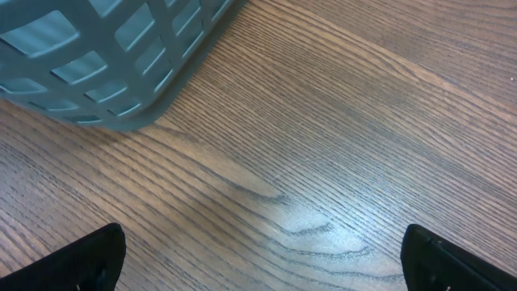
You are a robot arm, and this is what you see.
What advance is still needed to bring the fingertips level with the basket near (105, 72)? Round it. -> About 5 cm, forward only.
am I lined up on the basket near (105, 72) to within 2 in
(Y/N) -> N
